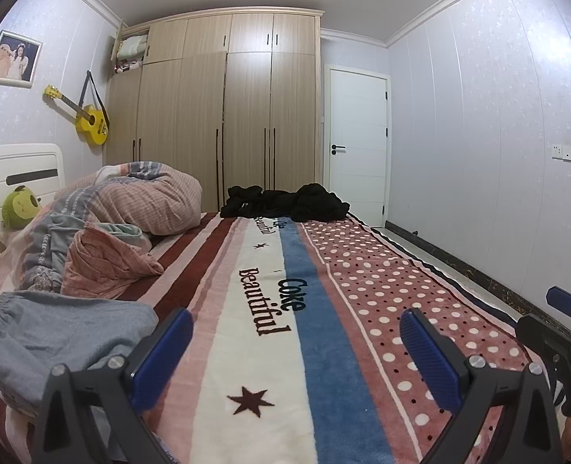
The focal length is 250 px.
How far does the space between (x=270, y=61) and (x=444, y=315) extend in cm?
231.3

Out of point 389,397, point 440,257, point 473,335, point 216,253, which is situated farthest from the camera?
point 440,257

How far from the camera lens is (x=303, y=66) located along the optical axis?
189.4 centimetres

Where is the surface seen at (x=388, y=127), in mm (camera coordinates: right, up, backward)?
(1272, 1320, -2677)

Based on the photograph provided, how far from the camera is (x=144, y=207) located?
0.749 meters

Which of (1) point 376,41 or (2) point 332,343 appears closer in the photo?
(2) point 332,343

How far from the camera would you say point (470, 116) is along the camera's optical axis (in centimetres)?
137.8

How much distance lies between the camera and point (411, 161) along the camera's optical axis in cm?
234.6

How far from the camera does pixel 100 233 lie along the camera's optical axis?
1.454 ft

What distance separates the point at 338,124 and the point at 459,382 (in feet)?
9.657

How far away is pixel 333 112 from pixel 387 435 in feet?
9.619

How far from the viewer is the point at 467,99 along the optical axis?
1361 millimetres

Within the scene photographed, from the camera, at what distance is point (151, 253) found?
2.563 ft

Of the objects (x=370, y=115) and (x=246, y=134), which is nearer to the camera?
(x=246, y=134)

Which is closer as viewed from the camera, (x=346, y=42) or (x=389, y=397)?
(x=389, y=397)

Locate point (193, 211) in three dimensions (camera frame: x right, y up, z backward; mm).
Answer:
(-407, 93, -1026)

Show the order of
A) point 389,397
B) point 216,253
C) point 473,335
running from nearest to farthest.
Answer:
point 389,397
point 473,335
point 216,253

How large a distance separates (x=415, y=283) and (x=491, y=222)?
1460 mm

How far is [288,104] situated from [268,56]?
53.3 cm

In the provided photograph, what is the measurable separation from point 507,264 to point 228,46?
2.908 metres

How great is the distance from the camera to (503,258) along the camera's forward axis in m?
1.204

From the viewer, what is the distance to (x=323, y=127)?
2.623 meters

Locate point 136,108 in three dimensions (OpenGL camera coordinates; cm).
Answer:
(-143.5, 118.4, -180.6)
